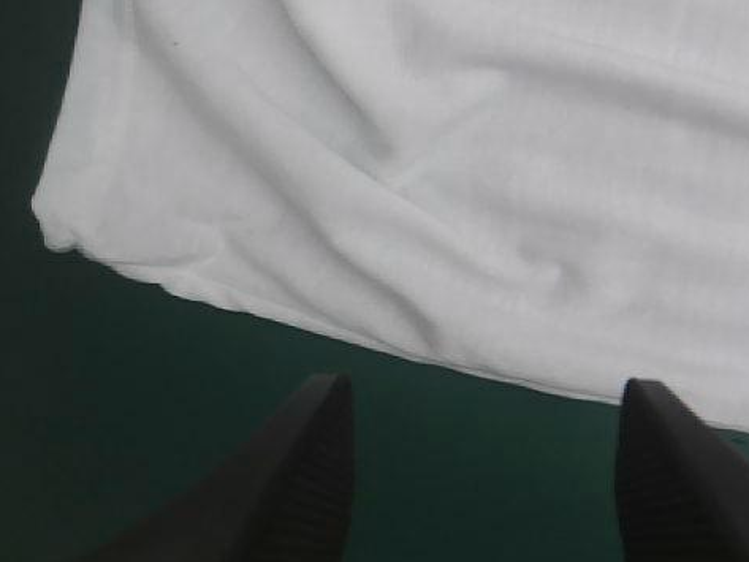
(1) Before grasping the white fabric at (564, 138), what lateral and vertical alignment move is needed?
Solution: Right by 2.6 cm; up by 1.3 cm
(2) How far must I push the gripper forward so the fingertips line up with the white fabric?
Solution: 13.7 cm
